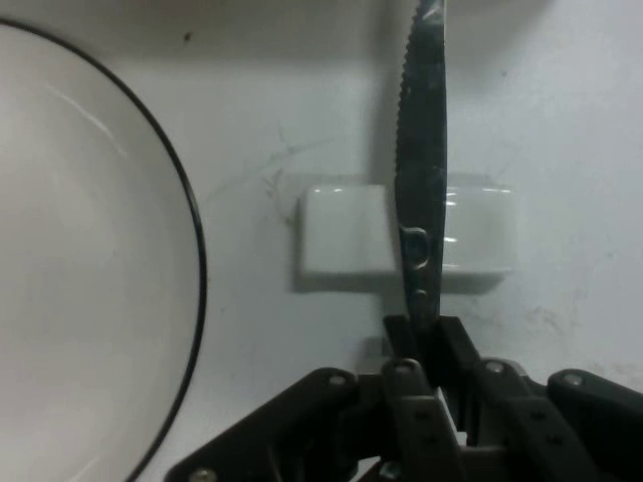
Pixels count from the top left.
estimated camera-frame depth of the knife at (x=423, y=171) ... 0.183 meters
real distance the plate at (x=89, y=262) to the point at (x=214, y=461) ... 0.128 meters
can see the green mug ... no
